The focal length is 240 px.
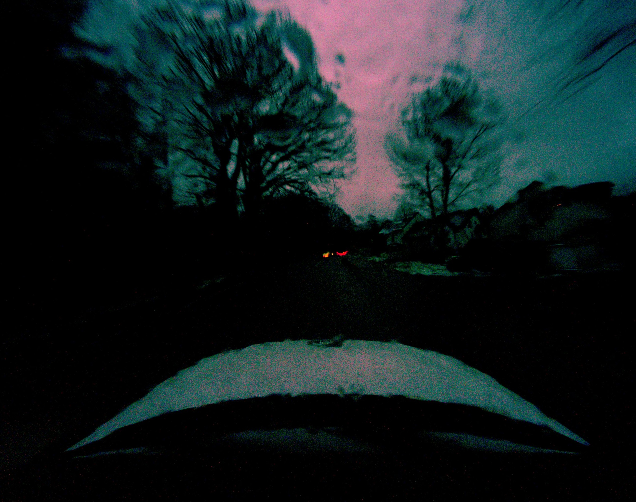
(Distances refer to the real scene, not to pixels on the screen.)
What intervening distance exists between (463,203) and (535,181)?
14.6 m

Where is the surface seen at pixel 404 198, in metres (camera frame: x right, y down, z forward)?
(8.55, -5.26, 24.77)

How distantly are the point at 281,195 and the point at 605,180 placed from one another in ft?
40.3

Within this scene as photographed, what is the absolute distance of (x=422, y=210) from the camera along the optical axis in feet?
80.8

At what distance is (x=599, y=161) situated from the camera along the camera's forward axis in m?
6.57

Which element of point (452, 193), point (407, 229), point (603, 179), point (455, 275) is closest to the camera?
point (603, 179)

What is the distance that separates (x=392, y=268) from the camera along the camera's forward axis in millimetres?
18828

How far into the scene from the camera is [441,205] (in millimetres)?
23253

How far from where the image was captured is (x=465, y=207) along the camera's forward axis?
25.4 meters

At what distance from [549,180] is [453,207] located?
1526cm

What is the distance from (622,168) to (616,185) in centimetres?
58

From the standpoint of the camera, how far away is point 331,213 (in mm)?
21642

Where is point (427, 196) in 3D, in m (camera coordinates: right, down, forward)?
(10.19, -5.05, 23.04)

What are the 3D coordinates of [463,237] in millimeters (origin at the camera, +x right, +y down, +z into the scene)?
(39004, -3400, 66037)

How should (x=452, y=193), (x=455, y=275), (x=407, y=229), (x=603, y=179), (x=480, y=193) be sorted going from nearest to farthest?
(x=603, y=179), (x=455, y=275), (x=480, y=193), (x=452, y=193), (x=407, y=229)

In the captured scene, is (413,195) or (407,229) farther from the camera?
(407,229)

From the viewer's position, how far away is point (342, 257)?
78.4 m

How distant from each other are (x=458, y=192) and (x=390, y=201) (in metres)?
6.21

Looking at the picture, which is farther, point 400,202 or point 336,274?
point 400,202

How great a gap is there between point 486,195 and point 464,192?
7.58ft

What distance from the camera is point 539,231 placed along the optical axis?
3023 cm

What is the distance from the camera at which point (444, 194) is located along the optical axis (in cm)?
2372

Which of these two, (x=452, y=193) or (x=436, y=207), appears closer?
(x=436, y=207)
